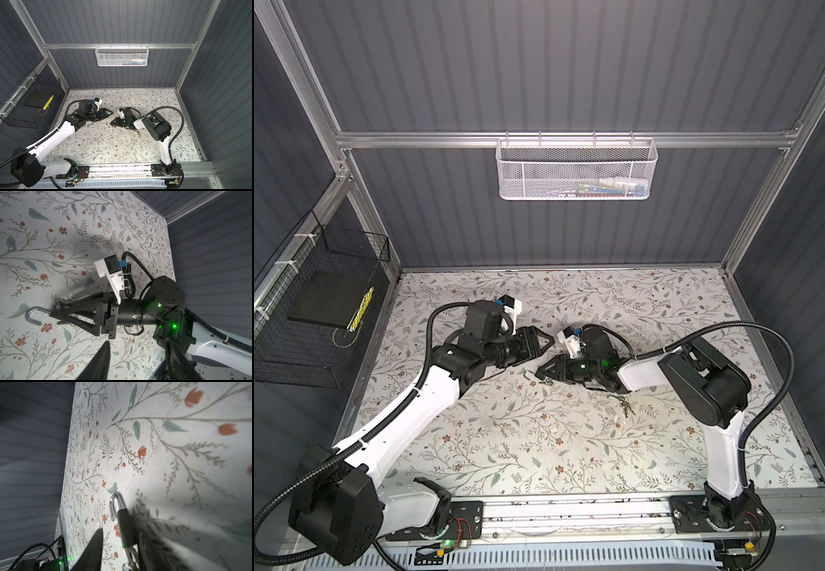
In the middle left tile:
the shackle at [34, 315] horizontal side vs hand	left
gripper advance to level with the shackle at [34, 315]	9.2 cm
